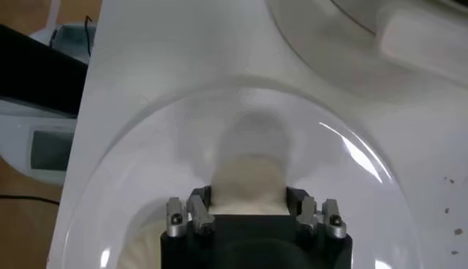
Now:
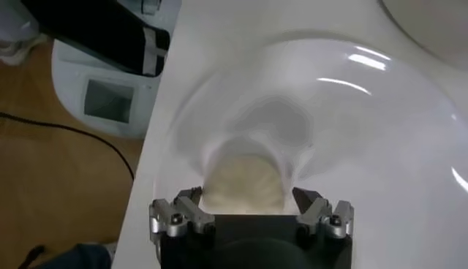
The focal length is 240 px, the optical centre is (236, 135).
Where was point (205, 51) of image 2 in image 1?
[119, 109]
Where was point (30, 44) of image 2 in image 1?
out of view
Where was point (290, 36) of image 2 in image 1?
[206, 84]
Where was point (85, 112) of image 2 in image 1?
[33, 167]
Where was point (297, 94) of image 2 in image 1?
[217, 145]
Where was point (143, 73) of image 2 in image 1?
hidden
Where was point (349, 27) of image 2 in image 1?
[264, 68]
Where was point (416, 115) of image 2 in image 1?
[336, 151]
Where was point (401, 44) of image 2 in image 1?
[316, 80]
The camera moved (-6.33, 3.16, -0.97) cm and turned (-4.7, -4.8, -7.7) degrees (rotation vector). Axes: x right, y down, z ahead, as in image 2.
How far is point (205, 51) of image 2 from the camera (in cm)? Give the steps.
Match in image 1: (119, 109)
Lens distortion: small
Corrected for the turn = (119, 109) rotated by (4.7, 4.8, 7.7) degrees = (147, 76)
Shift in x = 147 - 205 = -58 px
Pixels from centre = 147 - 236 = -89 px
Depth = (focal length × move right - pixels from centre × move ahead) / shift = (240 × (-6.33) - (-89) × (-0.97)) / (-58) = (-1519.2 - 86.33) / (-58) = -1605.53 / (-58) = 27.7 cm
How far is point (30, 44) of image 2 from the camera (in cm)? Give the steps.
Match in image 1: out of view, so can't triangulate
Depth ≈ 107.0 cm
